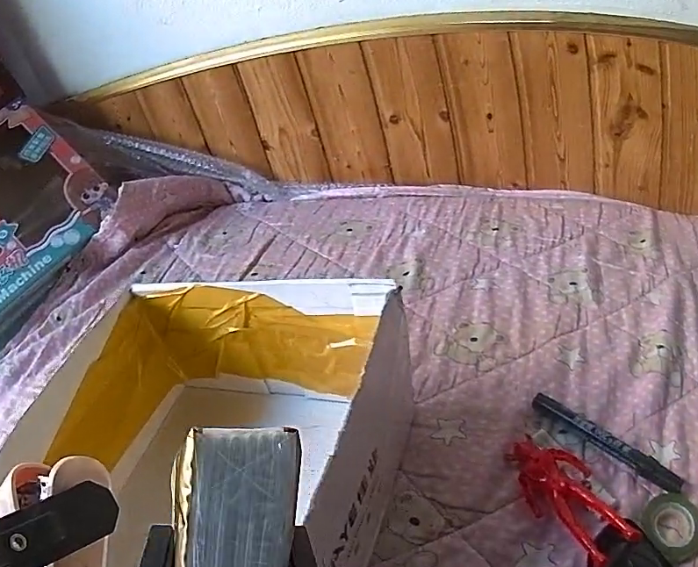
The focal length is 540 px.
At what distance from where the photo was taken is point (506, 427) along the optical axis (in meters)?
0.385

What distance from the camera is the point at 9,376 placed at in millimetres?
549

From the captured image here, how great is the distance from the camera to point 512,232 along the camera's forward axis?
603mm

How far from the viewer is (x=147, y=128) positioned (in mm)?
805

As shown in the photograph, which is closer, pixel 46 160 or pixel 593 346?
pixel 593 346

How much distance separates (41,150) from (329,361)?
0.604 metres

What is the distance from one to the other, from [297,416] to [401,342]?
0.126 m

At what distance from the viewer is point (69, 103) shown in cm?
80.9

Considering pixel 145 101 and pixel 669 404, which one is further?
pixel 145 101

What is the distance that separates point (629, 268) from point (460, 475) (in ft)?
1.029

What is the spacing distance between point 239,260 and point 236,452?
57.8 cm

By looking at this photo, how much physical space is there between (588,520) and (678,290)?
0.281m

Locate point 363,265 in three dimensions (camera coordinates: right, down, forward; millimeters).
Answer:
(16, -20, 601)

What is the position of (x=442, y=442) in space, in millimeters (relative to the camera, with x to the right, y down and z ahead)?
(72, 114, 385)

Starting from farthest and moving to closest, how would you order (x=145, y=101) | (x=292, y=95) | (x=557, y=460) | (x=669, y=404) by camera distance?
(x=145, y=101) → (x=292, y=95) → (x=669, y=404) → (x=557, y=460)

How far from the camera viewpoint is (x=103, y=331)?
0.387 m

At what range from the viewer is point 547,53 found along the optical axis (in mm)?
572

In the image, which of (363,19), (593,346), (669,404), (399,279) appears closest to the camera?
(669,404)

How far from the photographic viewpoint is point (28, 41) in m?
0.749

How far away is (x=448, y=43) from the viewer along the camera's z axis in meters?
0.607

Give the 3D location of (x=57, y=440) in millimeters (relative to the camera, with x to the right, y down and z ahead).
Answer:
(-208, 108, 336)

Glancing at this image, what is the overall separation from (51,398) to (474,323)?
0.364m

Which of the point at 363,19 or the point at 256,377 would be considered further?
the point at 363,19
